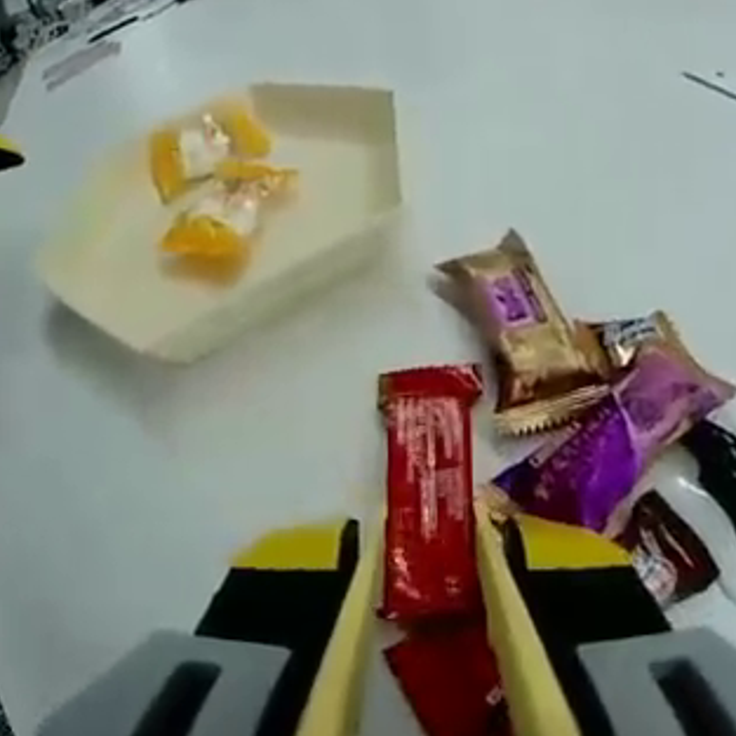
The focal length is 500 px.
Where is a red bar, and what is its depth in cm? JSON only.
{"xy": [429, 483], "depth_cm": 13.7}
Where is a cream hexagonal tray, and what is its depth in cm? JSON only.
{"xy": [339, 193], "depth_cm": 24.8}
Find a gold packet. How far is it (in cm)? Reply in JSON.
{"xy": [516, 323], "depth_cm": 17.0}
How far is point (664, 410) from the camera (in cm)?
13.6
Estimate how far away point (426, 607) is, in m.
0.112
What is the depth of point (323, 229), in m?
0.230
